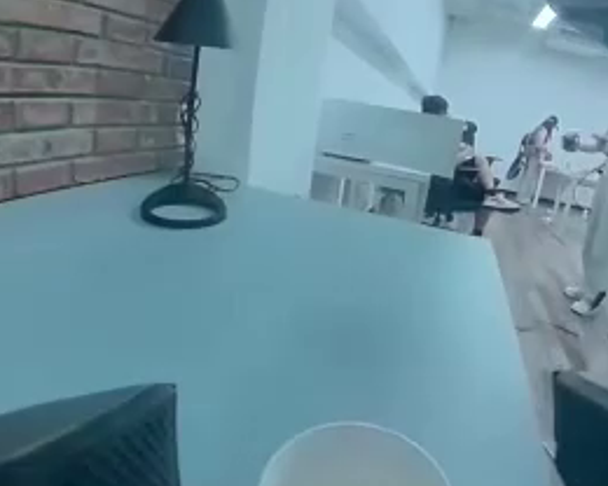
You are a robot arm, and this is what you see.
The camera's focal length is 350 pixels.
camera depth of the spot at (225, 414) (cm) ... 24.0
farther from camera (the spot at (251, 122) vs the spot at (319, 370)) ... spot at (251, 122)
further back: the spot at (288, 115) or the spot at (529, 75) ... spot at (529, 75)
measured depth of the spot at (199, 71) (cm) ... 89.2
camera-to-spot at (466, 8) distance (cm) ... 414.3
estimated 3D distance, the spot at (466, 8) to the spot at (225, 414) (cm) ... 578.2
the spot at (251, 122) distance from the spot at (288, 115) (cm) ... 19.2
